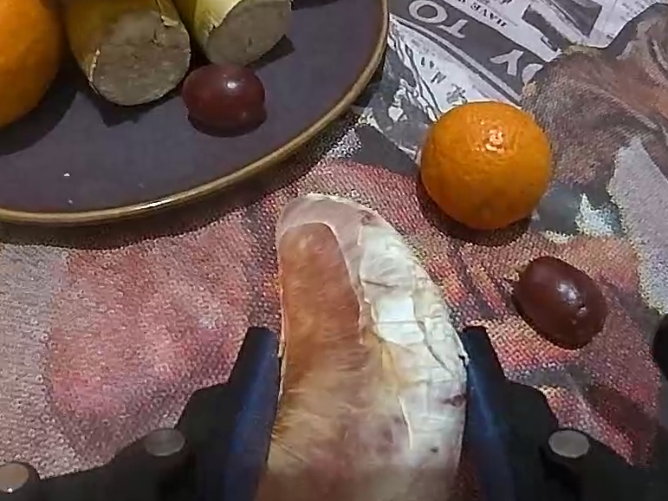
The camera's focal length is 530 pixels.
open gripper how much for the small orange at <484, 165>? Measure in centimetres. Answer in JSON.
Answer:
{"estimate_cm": 3.7}
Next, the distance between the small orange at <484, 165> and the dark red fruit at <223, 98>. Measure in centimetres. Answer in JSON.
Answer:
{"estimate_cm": 7.7}
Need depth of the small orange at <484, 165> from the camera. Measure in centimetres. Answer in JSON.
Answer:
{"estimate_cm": 13.8}
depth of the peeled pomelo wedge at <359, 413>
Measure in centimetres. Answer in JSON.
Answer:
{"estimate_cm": 10.1}
